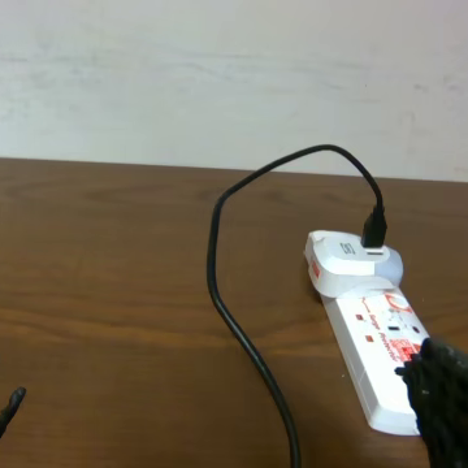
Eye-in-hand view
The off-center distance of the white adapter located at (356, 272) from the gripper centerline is 12.9 cm right.
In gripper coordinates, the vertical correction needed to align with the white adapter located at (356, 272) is 9.4 cm down.
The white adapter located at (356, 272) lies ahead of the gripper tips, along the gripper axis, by 21.5 cm.
